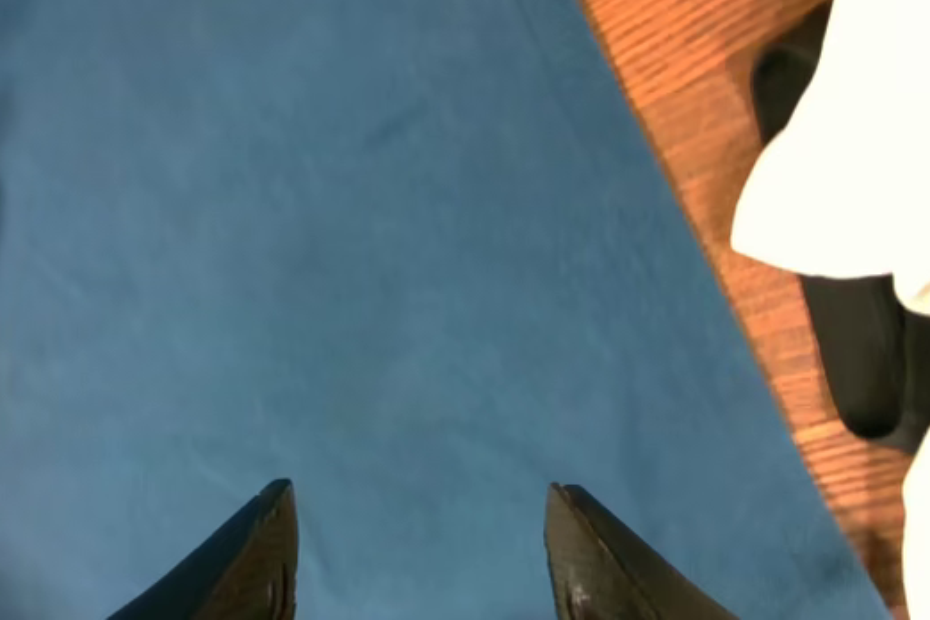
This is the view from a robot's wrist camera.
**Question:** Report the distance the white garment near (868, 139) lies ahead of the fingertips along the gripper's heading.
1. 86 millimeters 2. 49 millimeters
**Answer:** 1.

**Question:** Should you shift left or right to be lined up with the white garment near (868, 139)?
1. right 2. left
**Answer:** 1.

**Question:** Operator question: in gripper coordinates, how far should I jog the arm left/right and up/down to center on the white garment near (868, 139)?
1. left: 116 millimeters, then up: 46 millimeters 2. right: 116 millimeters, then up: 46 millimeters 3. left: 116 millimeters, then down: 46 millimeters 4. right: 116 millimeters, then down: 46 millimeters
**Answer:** 2.

